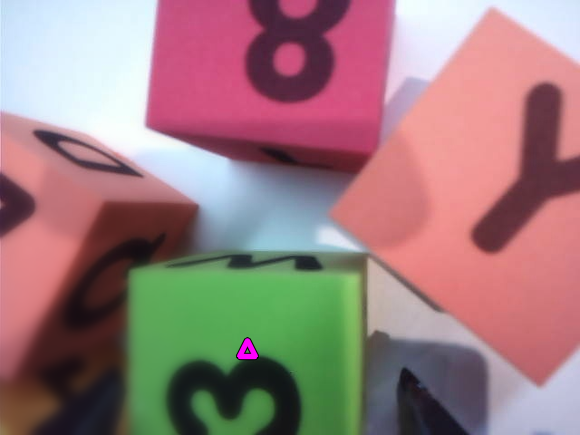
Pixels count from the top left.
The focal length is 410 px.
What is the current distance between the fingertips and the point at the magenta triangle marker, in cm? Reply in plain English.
I estimate 1.4 centimetres.
